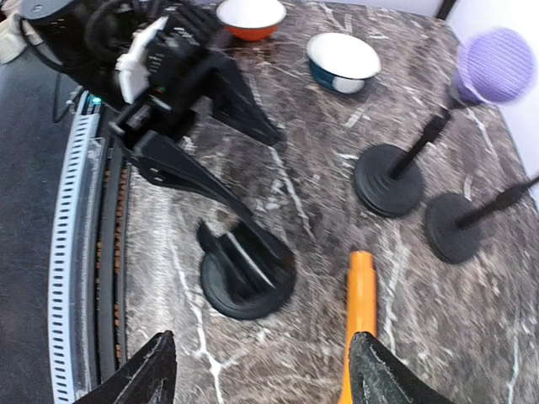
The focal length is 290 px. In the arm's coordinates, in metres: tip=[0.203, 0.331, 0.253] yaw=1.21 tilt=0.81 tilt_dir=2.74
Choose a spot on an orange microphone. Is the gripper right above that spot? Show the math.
Orange microphone: pixel (362, 307)
Where the gripper would land: (255, 320)
Offset right in the picture ≈ 0.122 m
Offset up in the picture ≈ 0.010 m
Picture right, in the arm's axes = (cos(yaw), sin(yaw)) = (cos(1.21), sin(1.21)) = (0.353, 0.936)
Picture up, in the arm's axes = (-sin(yaw), cos(yaw)) = (-0.936, 0.353)
Move = offset right × picture right + offset up × picture up = 0.122 × (0.353, 0.936) + 0.010 × (-0.936, 0.353) = (0.034, 0.118) m
Goal = tip + move = (0.203, 0.331) + (0.034, 0.118) = (0.237, 0.449) m
Length of the move = √(0.034² + 0.118²) = 0.123 m
Lined up (within 0.02 m)? 0.123 ≥ 0.02, so no
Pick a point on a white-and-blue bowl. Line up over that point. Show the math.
White-and-blue bowl: pixel (343, 62)
Where the gripper would land: (255, 320)
Offset right in the picture ≈ 0.140 m
Offset up in the picture ≈ 0.376 m
Picture right, in the arm's axes = (cos(yaw), sin(yaw)) = (cos(1.21), sin(1.21)) = (0.353, 0.936)
Picture up, in the arm's axes = (-sin(yaw), cos(yaw)) = (-0.936, 0.353)
Move = offset right × picture right + offset up × picture up = 0.140 × (0.353, 0.936) + 0.376 × (-0.936, 0.353) = (-0.303, 0.264) m
Goal = tip + move = (0.203, 0.331) + (-0.303, 0.264) = (-0.100, 0.595) m
Length of the move = √((-0.303)² + 0.264²) = 0.402 m
Lined up before the move (within 0.02 m)? 0.402 ≥ 0.02, so no
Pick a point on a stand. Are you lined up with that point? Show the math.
Stand: pixel (453, 235)
Where the gripper would land: (255, 320)
Offset right in the picture ≈ 0.277 m
Offset up in the picture ≈ 0.094 m
Picture right, in the arm's axes = (cos(yaw), sin(yaw)) = (cos(1.21), sin(1.21)) = (0.353, 0.936)
Picture up, in the arm's axes = (-sin(yaw), cos(yaw)) = (-0.936, 0.353)
Move = offset right × picture right + offset up × picture up = 0.277 × (0.353, 0.936) + 0.094 × (-0.936, 0.353) = (0.010, 0.292) m
Goal = tip + move = (0.203, 0.331) + (0.010, 0.292) = (0.213, 0.623) m
Length of the move = √(0.010² + 0.292²) = 0.292 m
Lined up (within 0.02 m)? 0.292 ≥ 0.02, so no
